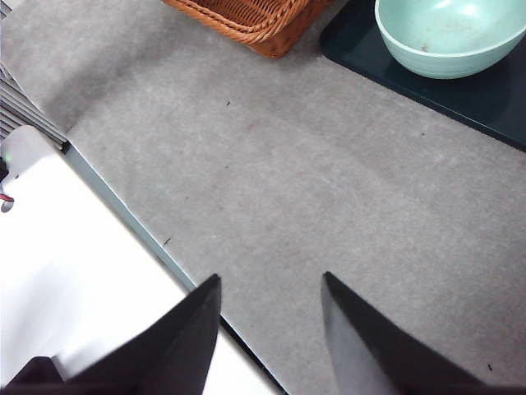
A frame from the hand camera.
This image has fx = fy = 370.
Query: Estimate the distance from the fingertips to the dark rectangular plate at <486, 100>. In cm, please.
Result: 27.6
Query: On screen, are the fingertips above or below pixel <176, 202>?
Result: below
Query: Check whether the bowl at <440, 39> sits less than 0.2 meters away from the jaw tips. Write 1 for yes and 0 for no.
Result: 0
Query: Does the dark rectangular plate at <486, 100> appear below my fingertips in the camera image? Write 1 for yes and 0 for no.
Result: 0
